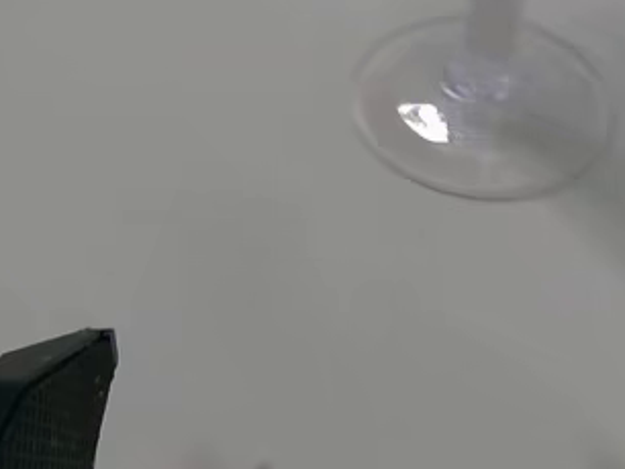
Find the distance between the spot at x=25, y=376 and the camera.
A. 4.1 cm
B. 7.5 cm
B.
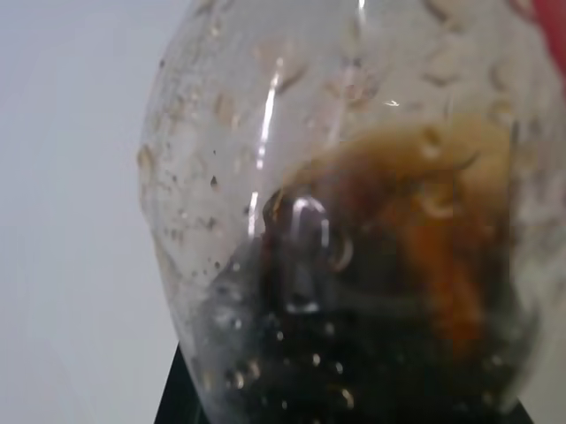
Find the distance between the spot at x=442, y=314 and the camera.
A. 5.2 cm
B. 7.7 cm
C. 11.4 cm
B.
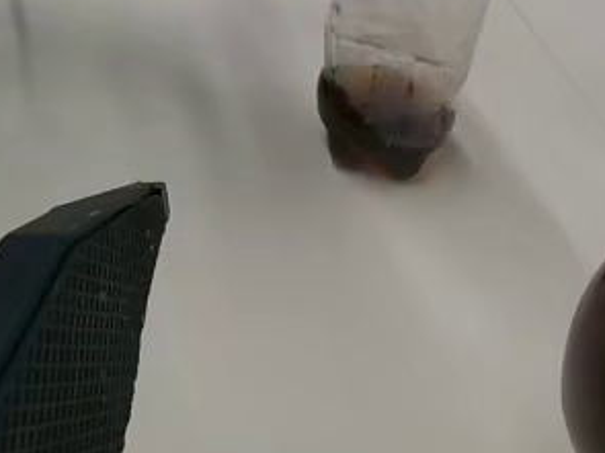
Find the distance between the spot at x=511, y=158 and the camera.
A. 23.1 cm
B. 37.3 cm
B.
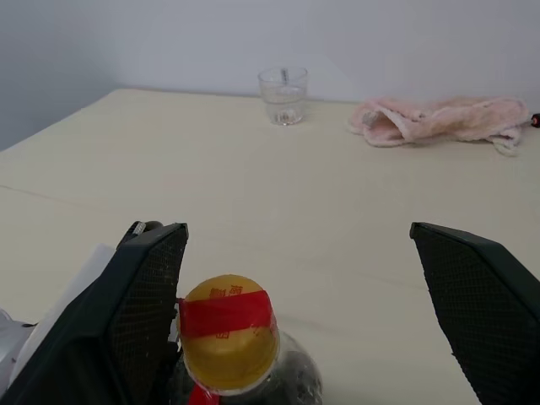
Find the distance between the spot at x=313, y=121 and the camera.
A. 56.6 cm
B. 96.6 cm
A.
